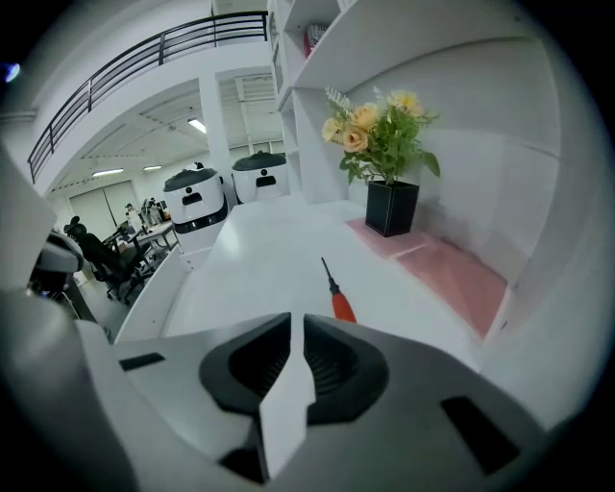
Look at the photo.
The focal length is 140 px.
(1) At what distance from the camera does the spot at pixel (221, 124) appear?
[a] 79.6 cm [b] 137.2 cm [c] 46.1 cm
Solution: [b]
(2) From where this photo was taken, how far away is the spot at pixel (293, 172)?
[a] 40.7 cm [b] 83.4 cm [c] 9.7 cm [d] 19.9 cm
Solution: [b]
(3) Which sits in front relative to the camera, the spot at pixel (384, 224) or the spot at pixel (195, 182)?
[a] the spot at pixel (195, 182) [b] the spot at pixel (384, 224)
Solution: [b]
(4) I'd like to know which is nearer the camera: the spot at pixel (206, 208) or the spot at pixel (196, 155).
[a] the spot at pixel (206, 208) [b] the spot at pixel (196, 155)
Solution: [a]
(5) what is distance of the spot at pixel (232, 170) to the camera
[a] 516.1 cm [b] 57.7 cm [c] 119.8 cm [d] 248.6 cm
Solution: [c]
